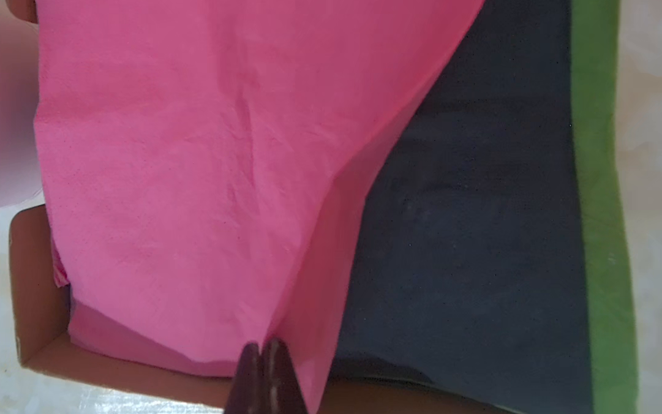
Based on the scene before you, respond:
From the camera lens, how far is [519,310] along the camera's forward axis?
0.513ft

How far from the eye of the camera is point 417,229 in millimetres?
159

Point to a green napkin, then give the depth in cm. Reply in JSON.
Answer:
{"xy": [604, 98], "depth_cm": 14.4}

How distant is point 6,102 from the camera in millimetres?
160

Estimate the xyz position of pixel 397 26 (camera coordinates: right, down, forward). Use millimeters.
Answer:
(23, -60, 144)

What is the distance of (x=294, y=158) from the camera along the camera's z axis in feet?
0.504

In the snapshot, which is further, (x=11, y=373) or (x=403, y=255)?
(x=11, y=373)

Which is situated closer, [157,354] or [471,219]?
[471,219]

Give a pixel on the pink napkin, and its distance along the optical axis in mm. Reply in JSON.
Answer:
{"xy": [209, 65], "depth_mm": 147}

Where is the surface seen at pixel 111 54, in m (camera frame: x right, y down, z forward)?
(-0.089, -0.057, 0.148)

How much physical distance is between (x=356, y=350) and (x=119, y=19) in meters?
0.156

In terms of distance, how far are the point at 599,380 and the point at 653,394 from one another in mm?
93

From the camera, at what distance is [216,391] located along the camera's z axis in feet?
0.577

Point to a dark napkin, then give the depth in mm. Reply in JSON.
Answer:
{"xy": [475, 224], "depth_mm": 155}

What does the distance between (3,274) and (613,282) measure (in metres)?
0.288

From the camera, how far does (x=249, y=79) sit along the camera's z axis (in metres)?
0.148

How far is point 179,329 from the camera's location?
170mm

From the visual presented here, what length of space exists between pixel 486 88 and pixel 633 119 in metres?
0.091

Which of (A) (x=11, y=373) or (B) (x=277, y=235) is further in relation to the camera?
(A) (x=11, y=373)

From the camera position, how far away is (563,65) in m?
0.143

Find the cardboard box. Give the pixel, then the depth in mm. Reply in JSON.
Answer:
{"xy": [31, 287], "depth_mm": 173}
